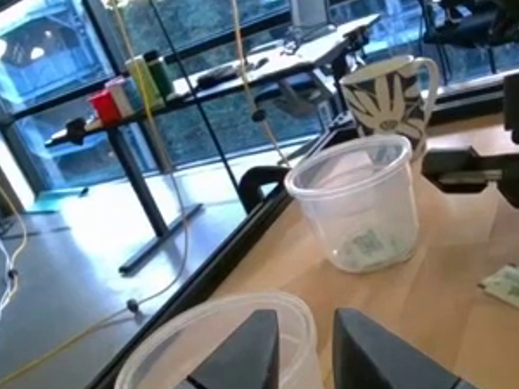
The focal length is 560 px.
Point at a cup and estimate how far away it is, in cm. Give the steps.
Location: (391, 108)
Opposite edges: (341, 88), (431, 111)
Size in pixels = sqrt((431 - 341)^2 + (111 - 88)^2) = 93 px
Real size ≈ 10.7 cm
Distance = focal length * real size / size in pixels = 560 * 10.7 / 93 = 64.4 cm
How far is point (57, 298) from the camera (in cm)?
313.8
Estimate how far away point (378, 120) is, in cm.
62.3
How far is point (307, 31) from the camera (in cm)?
286.2
